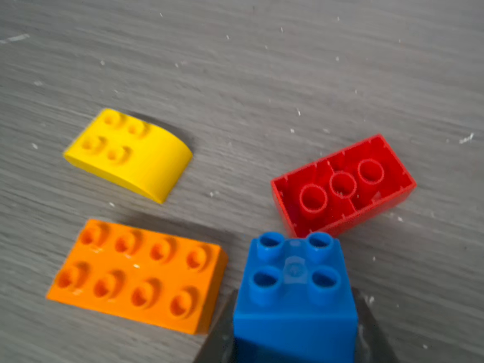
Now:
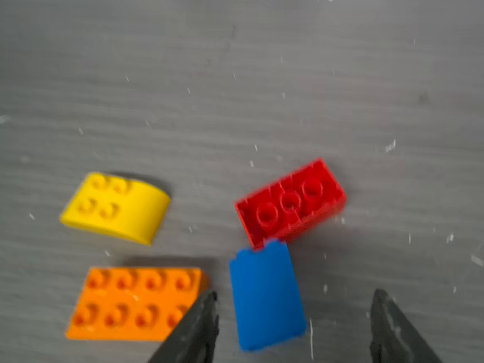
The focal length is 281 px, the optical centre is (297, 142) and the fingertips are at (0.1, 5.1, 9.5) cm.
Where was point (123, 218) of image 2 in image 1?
[134, 165]
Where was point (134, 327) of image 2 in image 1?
[128, 301]
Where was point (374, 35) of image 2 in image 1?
[453, 5]
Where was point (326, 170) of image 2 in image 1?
[389, 151]
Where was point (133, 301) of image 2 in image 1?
[132, 270]
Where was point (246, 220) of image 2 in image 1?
[285, 201]
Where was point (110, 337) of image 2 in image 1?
[99, 308]
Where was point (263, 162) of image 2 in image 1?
[306, 131]
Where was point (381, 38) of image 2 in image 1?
[461, 10]
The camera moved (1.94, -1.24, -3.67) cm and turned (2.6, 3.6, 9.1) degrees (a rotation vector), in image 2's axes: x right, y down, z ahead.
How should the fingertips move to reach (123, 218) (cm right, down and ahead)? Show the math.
In image 1: (134, 165)
Lens distortion: small, but non-square pixels can throw off triangulation
Estimated depth ~ 16.8 cm
Right of the camera ~ -10.4 cm
Down from the camera ~ 4.2 cm
From the fingertips = (right, down, depth) - fingertips = (-10.4, 4.2, 16.8) - (0.1, 5.1, 9.5) = (-10.5, -0.9, 7.3) cm
Between the fingers? no
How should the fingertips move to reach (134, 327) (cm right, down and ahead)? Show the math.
In image 1: (128, 301)
Lens distortion: small, but non-square pixels can throw off triangulation
Estimated depth ~ 13.3 cm
Right of the camera ~ -7.7 cm
Down from the camera ~ 8.2 cm
From the fingertips = (right, down, depth) - fingertips = (-7.7, 8.2, 13.3) - (0.1, 5.1, 9.5) = (-7.8, 3.1, 3.8) cm
Between the fingers? no
